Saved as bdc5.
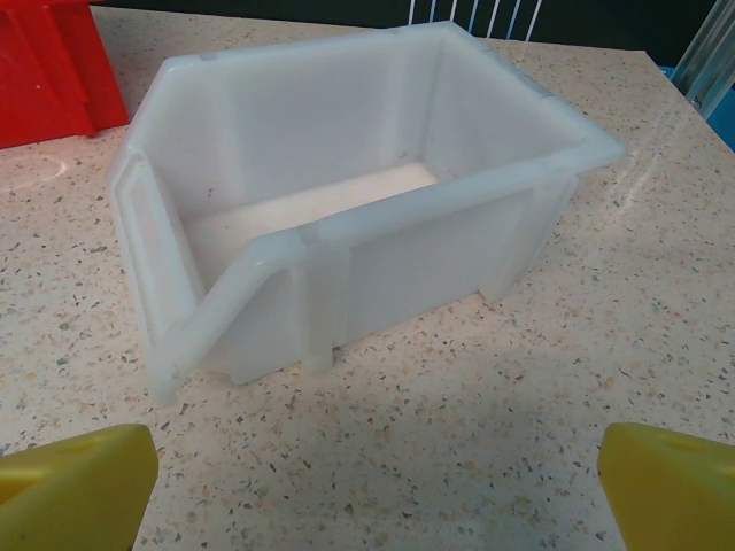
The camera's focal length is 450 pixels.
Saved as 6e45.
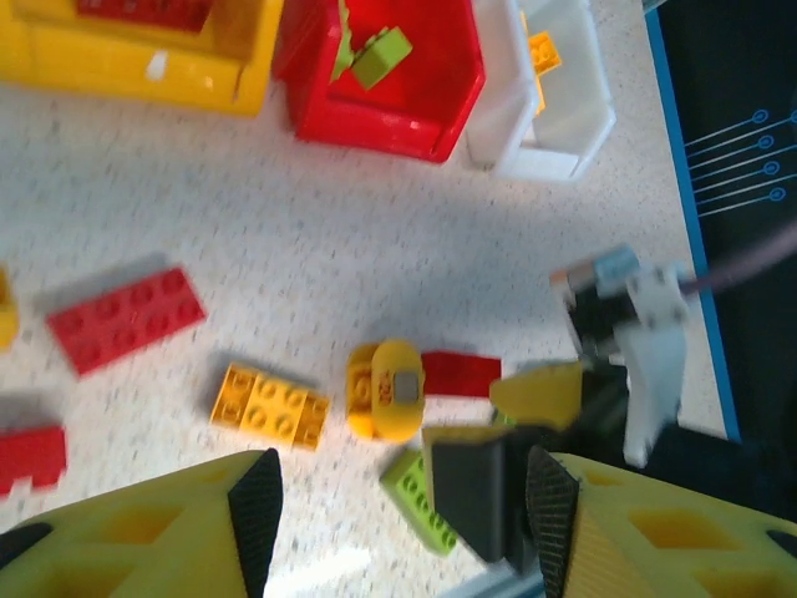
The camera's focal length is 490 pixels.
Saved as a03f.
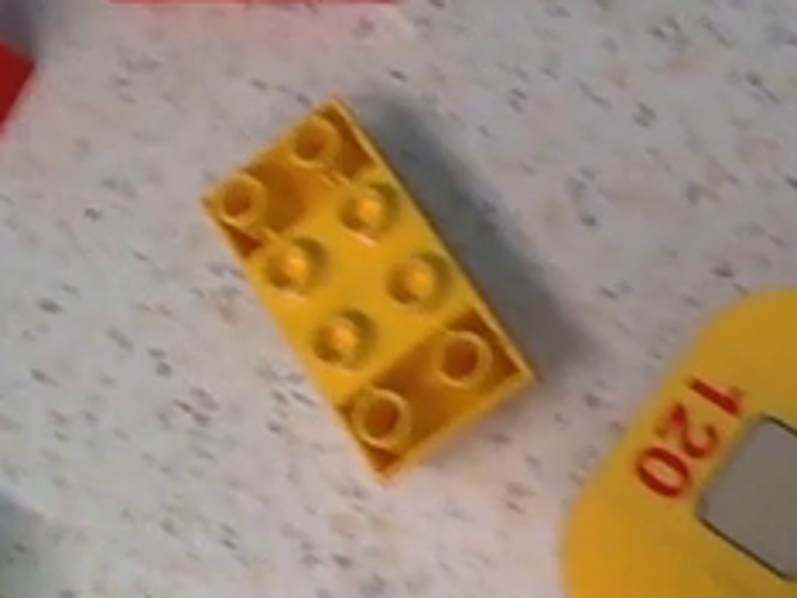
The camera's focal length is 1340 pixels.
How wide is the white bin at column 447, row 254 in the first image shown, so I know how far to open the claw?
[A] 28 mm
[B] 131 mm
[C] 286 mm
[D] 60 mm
B
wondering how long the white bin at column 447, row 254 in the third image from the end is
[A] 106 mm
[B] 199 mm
B
